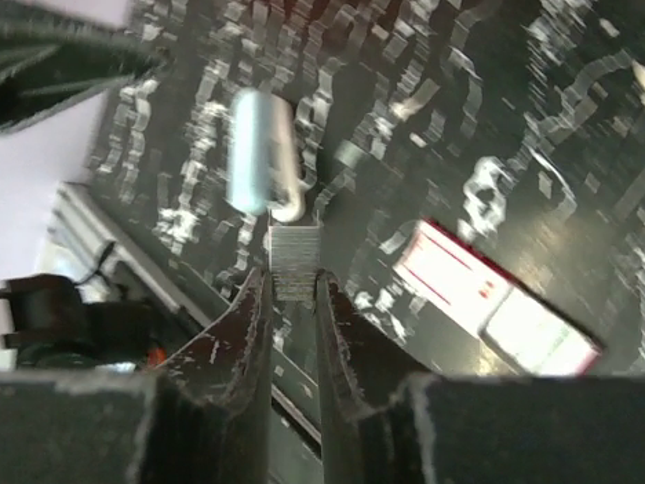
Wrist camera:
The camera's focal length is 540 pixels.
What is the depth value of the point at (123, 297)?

Roughly 60 cm.

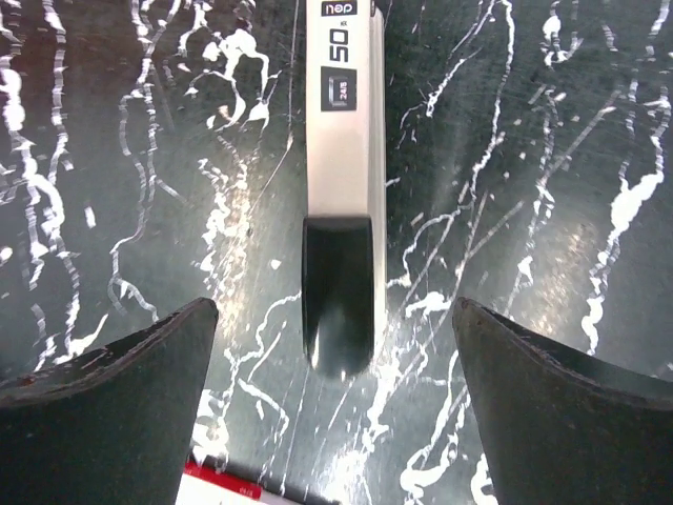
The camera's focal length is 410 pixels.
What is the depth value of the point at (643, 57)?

Roughly 17 cm.

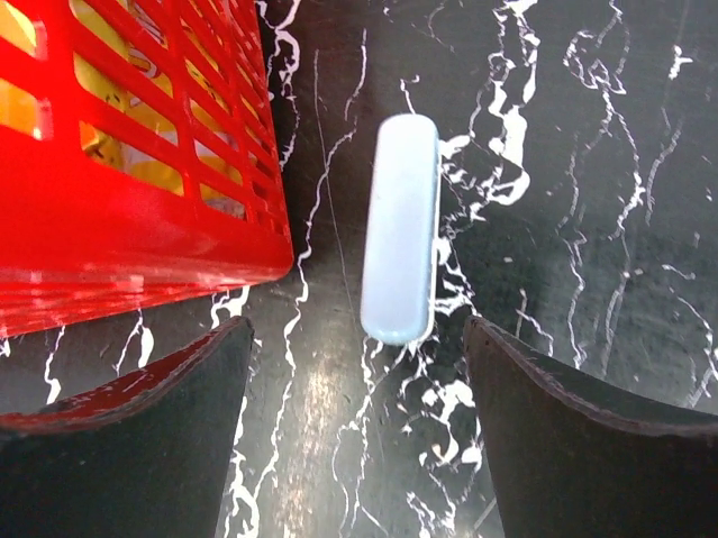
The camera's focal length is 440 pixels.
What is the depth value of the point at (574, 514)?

Roughly 7 cm.

